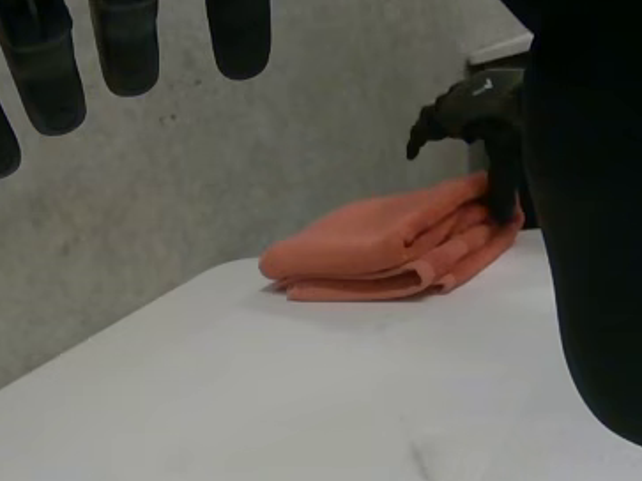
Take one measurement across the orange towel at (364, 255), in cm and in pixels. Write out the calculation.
Physical span ≈ 25.9 cm
Edges: (270, 278), (521, 217)
Apparent span = sqrt((521 - 270)^2 + (278 - 217)^2) = 258 px
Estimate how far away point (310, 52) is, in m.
1.158
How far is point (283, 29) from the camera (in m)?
1.102
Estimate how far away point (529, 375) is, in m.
0.440
